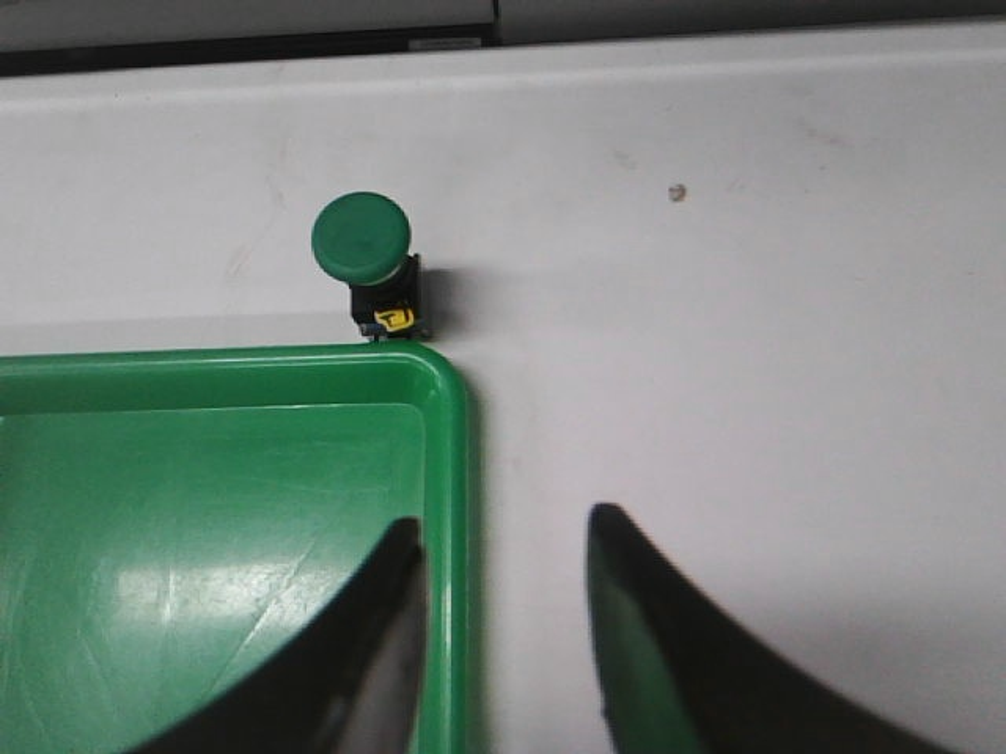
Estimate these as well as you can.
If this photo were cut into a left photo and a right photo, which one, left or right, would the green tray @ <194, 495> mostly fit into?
Left.
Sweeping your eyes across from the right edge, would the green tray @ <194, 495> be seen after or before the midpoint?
After.
